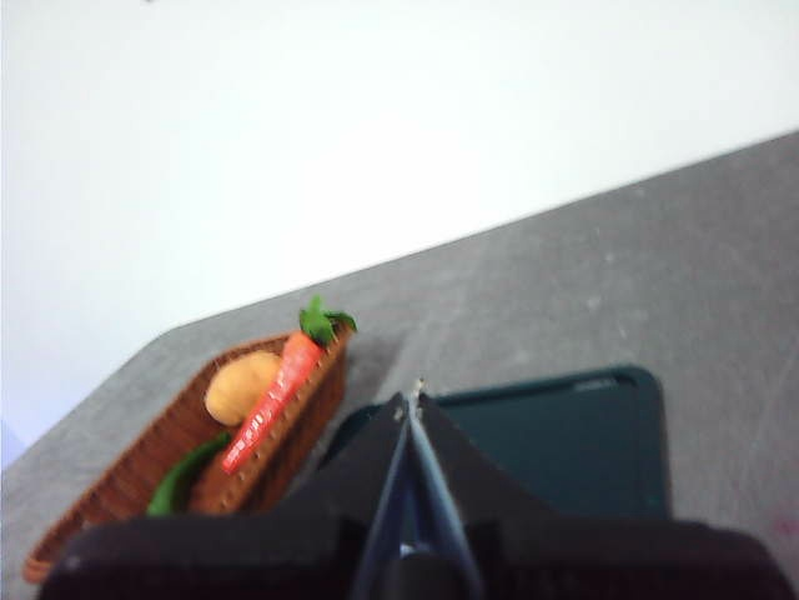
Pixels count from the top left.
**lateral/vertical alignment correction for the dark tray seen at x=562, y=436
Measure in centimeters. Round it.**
Slide 10 cm to the right and 16 cm down.

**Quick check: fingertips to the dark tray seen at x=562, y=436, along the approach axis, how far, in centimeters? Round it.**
I'd say 22 cm.

